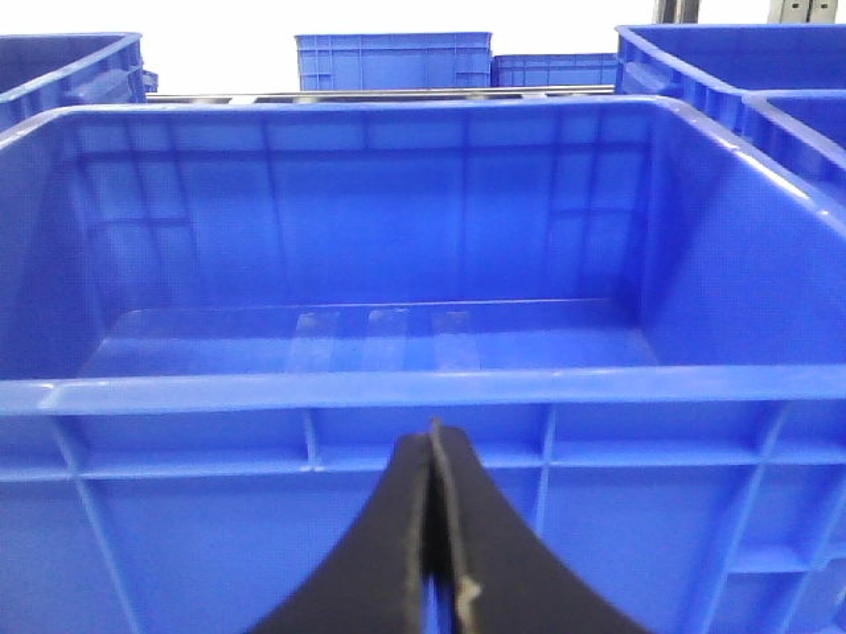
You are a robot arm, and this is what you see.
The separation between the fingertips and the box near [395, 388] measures 6.2 cm.
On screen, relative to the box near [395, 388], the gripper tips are lower.
